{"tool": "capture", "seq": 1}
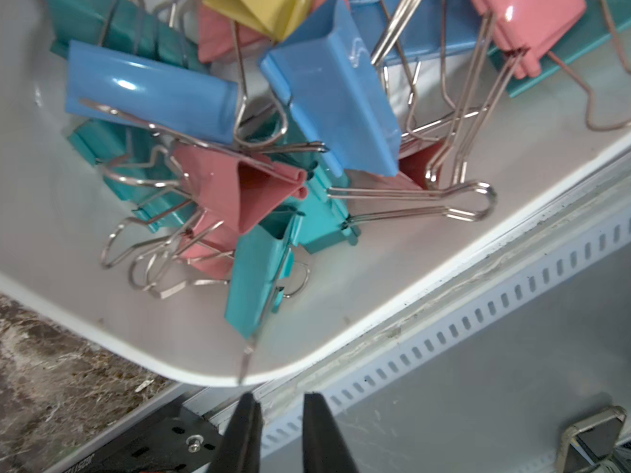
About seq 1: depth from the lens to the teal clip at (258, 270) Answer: roughly 0.128 metres
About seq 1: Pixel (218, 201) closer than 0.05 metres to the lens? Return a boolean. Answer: false
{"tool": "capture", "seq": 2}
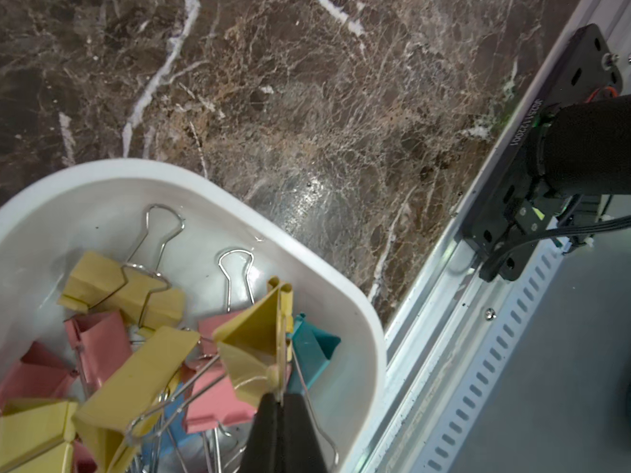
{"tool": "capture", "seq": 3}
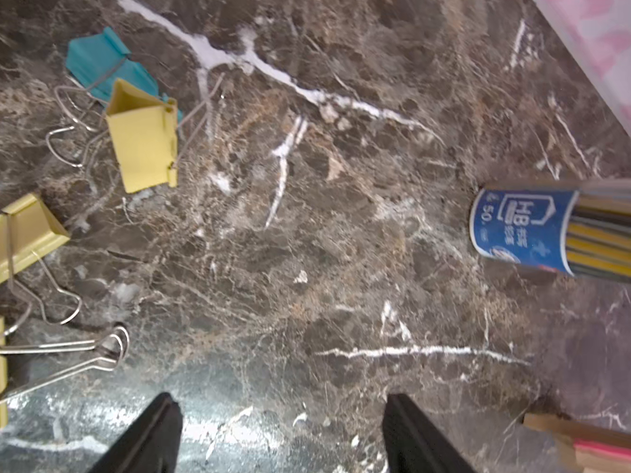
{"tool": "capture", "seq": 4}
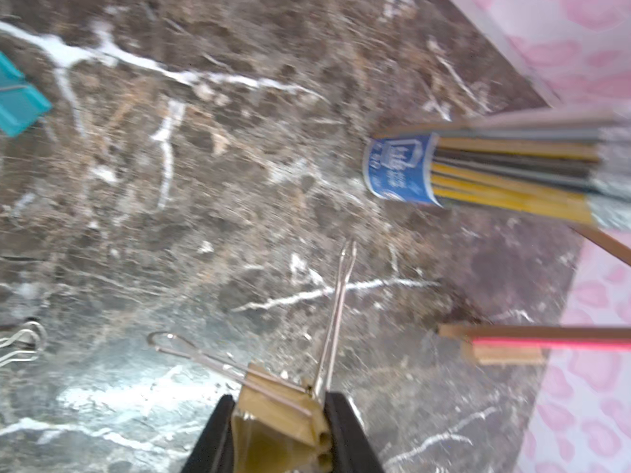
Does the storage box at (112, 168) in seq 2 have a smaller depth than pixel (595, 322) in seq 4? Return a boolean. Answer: true
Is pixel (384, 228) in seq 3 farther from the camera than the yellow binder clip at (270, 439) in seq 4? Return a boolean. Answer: true
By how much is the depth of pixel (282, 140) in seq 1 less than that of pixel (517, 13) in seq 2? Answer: 0.140 metres
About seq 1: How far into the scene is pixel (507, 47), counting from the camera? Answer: roughly 0.119 metres
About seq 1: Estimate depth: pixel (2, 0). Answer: roughly 0.096 metres
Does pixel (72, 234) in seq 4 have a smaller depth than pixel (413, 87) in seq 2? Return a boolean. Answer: true
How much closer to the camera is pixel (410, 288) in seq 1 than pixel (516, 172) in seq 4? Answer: 0.086 metres
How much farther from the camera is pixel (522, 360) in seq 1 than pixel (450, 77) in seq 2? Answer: 0.093 metres
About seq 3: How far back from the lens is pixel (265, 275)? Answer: roughly 0.210 metres
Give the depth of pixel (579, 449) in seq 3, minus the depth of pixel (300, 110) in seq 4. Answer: 0.068 metres
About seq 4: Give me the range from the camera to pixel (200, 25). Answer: roughly 0.209 metres
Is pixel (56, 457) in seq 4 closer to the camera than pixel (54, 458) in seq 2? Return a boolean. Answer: false
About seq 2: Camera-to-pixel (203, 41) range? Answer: roughly 0.155 metres
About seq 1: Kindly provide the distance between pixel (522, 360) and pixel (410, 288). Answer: roughly 0.260 metres
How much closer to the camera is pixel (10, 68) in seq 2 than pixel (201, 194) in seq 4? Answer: 0.108 metres
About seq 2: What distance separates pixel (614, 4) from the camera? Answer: roughly 0.293 metres
